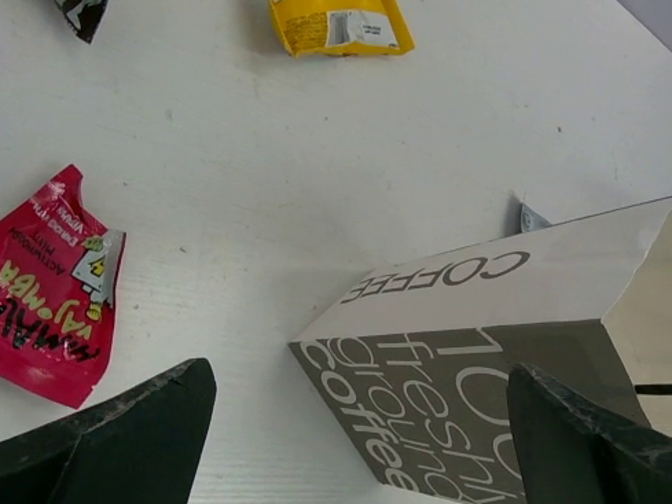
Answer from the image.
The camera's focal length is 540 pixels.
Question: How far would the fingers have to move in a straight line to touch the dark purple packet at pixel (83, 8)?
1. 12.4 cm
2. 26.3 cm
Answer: 2.

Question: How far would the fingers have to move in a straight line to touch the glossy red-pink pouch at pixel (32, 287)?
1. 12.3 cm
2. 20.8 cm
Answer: 2.

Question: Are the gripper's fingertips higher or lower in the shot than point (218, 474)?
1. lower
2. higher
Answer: 2.

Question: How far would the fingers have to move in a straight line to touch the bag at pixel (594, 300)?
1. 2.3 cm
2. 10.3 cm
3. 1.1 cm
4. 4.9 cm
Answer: 2.

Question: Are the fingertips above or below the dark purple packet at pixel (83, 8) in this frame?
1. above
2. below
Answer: 2.

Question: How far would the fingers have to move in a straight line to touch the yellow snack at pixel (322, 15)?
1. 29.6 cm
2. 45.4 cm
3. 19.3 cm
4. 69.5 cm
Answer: 1.

